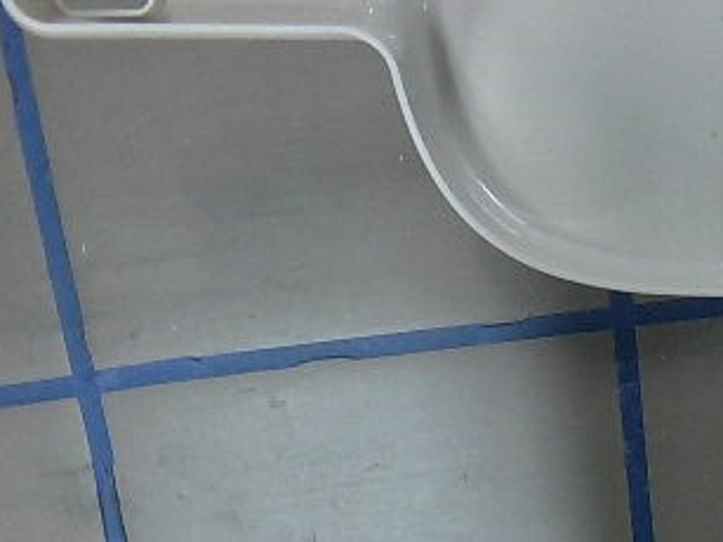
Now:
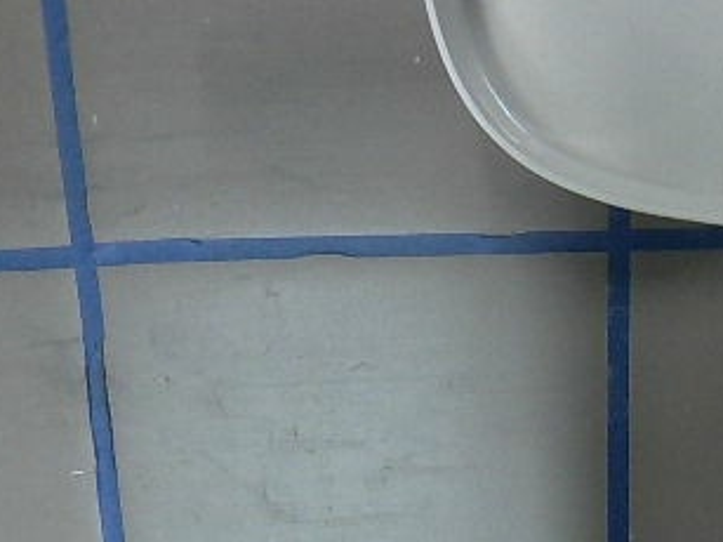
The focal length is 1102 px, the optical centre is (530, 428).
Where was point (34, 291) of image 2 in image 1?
[39, 423]
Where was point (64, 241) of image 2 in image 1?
[65, 371]
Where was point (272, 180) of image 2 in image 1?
[266, 291]
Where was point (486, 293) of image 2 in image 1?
[492, 382]
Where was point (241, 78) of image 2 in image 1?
[226, 194]
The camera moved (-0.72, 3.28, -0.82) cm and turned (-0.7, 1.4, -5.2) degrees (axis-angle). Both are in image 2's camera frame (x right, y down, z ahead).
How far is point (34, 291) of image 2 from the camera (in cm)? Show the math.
In image 1: (39, 423)
Lens distortion: small
With the camera's turn undone = (39, 423) rotated by (0.7, -1.4, 5.2) degrees = (9, 363)
Parallax in y = 363 - 291 = 72 px
Pixels from centre = 363 - 428 = -65 px
Depth = (focal length × move down - pixels from centre × move ahead) / parallax = (1102 × 3.28 - (-65) × (-0.82)) / 72 = (3614.56 - 53.3) / 72 = 3561.26 / 72 = 49.5 cm
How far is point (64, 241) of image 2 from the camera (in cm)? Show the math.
In image 1: (65, 371)
Lens distortion: small
With the camera's turn undone = (65, 371) rotated by (0.7, -1.4, 5.2) degrees = (40, 313)
Parallax in y = 313 - 241 = 72 px
Pixels from centre = 313 - 428 = -115 px
Depth = (focal length × move down - pixels from centre × move ahead) / parallax = (1102 × 3.28 - (-115) × (-0.82)) / 72 = (3614.56 - 94.3) / 72 = 3520.26 / 72 = 48.9 cm
